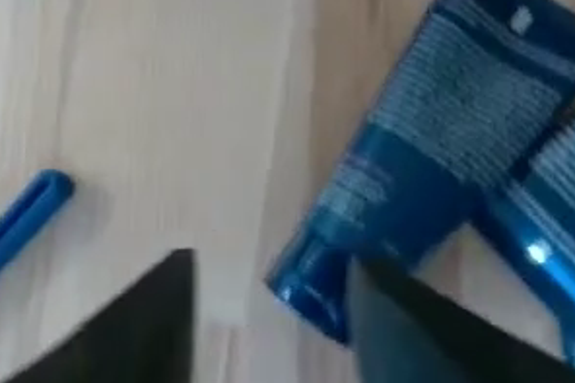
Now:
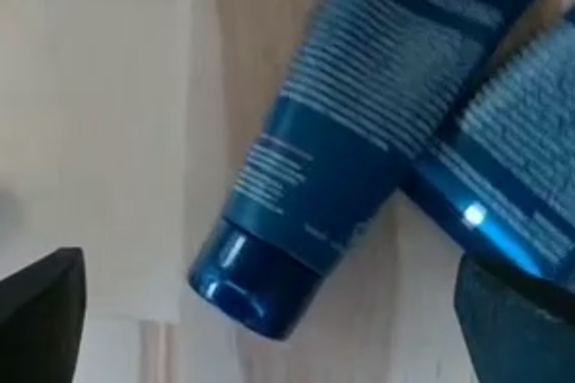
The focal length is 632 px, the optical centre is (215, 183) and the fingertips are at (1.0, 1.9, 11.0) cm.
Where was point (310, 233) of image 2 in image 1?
[386, 250]
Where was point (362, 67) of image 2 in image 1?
[447, 103]
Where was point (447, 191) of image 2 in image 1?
[515, 226]
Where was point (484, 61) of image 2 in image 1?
[561, 109]
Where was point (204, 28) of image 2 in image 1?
[301, 53]
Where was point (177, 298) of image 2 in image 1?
[246, 301]
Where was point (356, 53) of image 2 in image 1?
[442, 90]
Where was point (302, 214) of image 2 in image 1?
[380, 231]
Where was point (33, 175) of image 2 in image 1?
[122, 173]
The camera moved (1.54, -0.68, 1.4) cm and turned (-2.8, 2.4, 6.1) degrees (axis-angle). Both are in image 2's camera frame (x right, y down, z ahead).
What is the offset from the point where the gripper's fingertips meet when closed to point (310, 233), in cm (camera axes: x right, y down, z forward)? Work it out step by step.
Same point in image 1: (386, 250)
Lens distortion: small
Corrected for the turn = (386, 250) rotated by (2.8, -2.4, -6.1) degrees = (362, 202)
Parallax in x = 362 - 310 = 52 px
Pixels from centre = 362 - 215 = 147 px
Depth = (focal length × move right - pixels from centre × move ahead) / parallax = (632 × 1.54 - 147 × 1.4) / 52 = (973.28 - 205.8) / 52 = 767.48 / 52 = 14.8 cm
Right of the camera = (x - centre x) × depth / focal length = (310 - 215) × 14.8 / 632 = 2.2 cm
Down from the camera = (y - centre y) × depth / focal length = (233 - 183) × 14.8 / 632 = 1.2 cm
From the fingertips = (right, down, depth) - fingertips = (2.2, 1.2, 14.8) - (1.0, 1.9, 11.0) = (1.2, -0.7, 3.8) cm
If I closed now, would that point be between the fingertips? no
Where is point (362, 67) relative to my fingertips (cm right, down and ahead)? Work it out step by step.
Same point in image 1: (447, 103)
Lens distortion: small
Corrected for the turn = (447, 103) rotated by (2.8, -2.4, -6.1) degrees = (408, 50)
Parallax in x = 408 - 362 = 46 px
Pixels from centre = 408 - 215 = 193 px
Depth = (focal length × move right - pixels from centre × move ahead) / parallax = (632 × 1.54 - 193 × 1.4) / 46 = (973.28 - 270.2) / 46 = 703.08 / 46 = 15.3 cm
Right of the camera = (x - centre x) × depth / focal length = (362 - 215) × 15.3 / 632 = 3.6 cm
Down from the camera = (y - centre y) × depth / focal length = (67 - 183) × 15.3 / 632 = -2.8 cm
From the fingertips = (right, down, depth) - fingertips = (3.6, -2.8, 15.3) - (1.0, 1.9, 11.0) = (2.6, -4.7, 4.3) cm
If I closed now, would that point be between the fingertips? no
